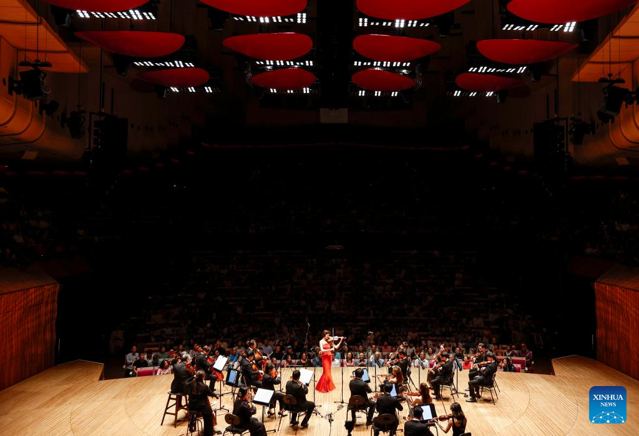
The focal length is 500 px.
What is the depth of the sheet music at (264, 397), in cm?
748.0
